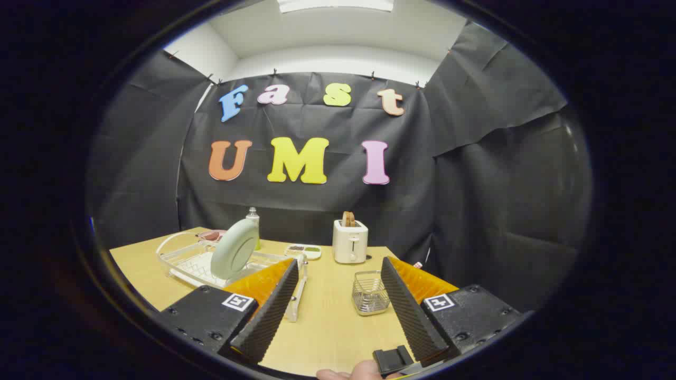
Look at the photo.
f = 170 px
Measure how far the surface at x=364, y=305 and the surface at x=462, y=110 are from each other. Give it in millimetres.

1011 millimetres

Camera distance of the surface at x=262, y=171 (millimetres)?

895 millimetres

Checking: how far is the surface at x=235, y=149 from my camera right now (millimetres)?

863 millimetres

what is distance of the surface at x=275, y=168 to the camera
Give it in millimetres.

907 millimetres

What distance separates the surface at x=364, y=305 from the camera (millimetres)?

267 millimetres

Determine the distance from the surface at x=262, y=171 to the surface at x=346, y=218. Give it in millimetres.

577 millimetres

